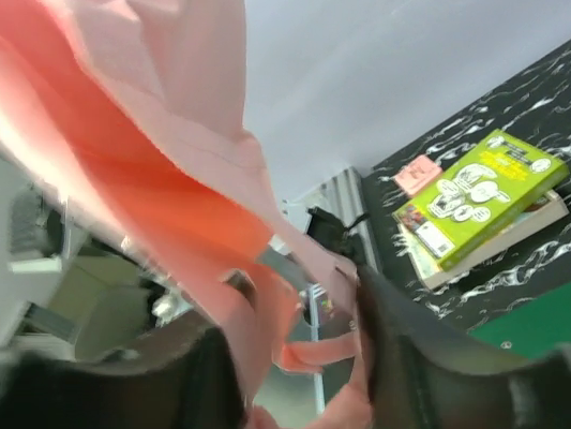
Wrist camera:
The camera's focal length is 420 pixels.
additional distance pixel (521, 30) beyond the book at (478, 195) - 0.163 m
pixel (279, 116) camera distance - 0.832 m
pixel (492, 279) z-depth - 0.513 m
